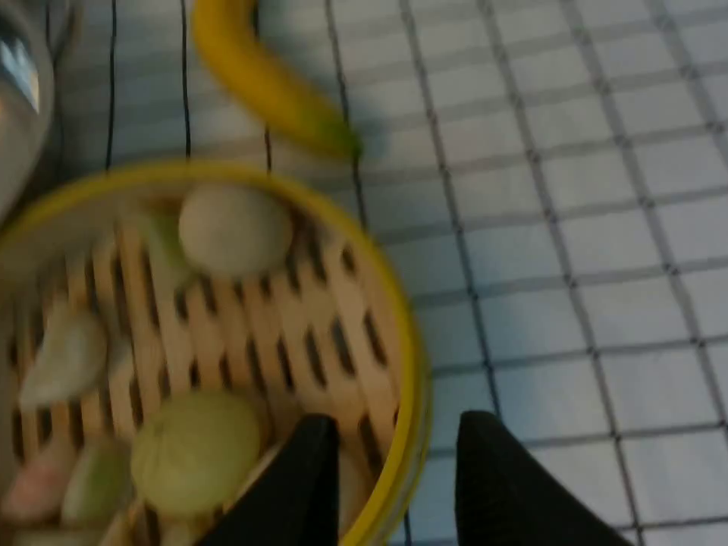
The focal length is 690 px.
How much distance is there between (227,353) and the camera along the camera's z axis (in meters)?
0.317

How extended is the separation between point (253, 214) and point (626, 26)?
24.4cm

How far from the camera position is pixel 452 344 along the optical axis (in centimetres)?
33.0

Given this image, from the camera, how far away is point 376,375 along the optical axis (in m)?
0.299

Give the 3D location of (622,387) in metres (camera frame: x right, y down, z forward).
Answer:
(0.117, 0.052, 0.310)

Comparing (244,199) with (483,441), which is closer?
(483,441)

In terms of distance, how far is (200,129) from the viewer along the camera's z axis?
409 millimetres

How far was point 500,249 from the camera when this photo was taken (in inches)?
13.60

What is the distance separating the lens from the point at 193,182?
12.65 inches

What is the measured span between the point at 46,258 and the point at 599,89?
0.992 feet

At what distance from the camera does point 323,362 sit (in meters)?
0.308

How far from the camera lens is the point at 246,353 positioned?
1.035 feet

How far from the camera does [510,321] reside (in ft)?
1.083

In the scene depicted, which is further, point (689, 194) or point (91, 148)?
point (91, 148)

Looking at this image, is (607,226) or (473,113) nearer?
(607,226)

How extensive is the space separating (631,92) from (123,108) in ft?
0.971

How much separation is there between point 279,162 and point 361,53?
0.088 meters

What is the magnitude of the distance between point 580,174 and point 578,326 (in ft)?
0.274

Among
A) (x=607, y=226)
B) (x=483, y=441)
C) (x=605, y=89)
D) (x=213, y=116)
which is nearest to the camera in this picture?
(x=483, y=441)

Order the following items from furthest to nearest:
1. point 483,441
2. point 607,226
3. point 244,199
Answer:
point 607,226 → point 244,199 → point 483,441

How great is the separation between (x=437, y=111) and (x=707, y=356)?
18.8 cm

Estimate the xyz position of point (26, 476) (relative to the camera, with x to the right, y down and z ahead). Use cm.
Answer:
(-14.2, 8.6, 29.1)

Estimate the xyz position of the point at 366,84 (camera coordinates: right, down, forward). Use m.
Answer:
(0.002, -0.110, 0.404)
